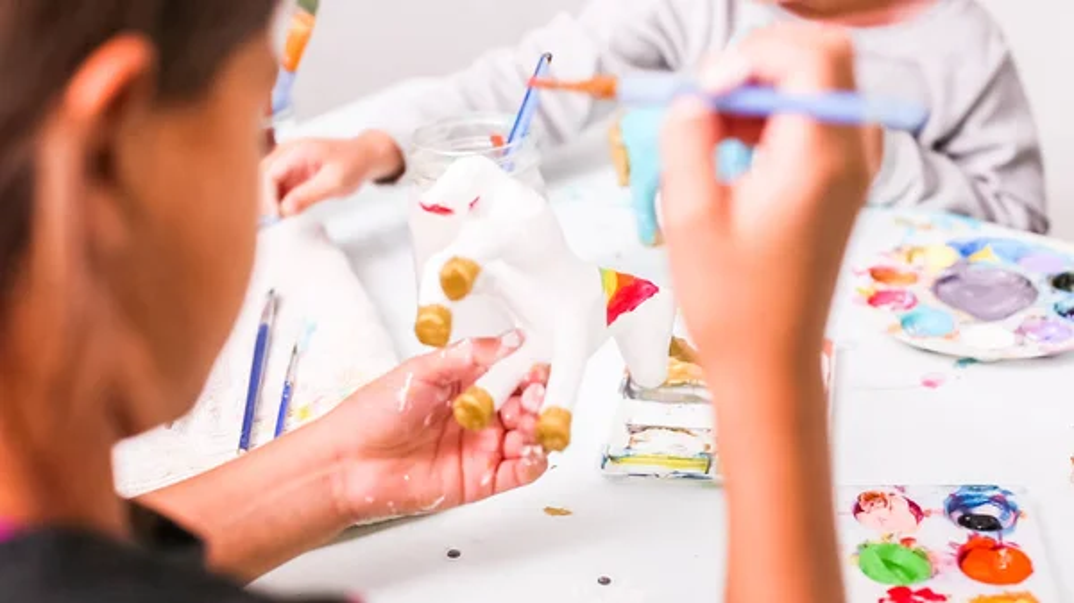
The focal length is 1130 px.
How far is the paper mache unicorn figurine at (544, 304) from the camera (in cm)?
45.8
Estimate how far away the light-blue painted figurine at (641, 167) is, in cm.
73.4
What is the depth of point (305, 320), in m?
0.63
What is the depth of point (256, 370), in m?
0.61
